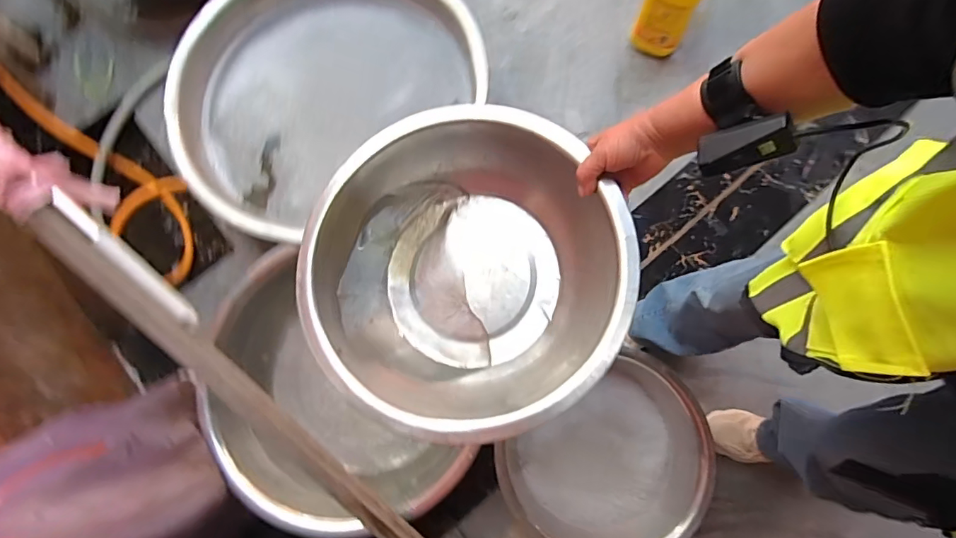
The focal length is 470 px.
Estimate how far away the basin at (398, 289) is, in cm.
53.8
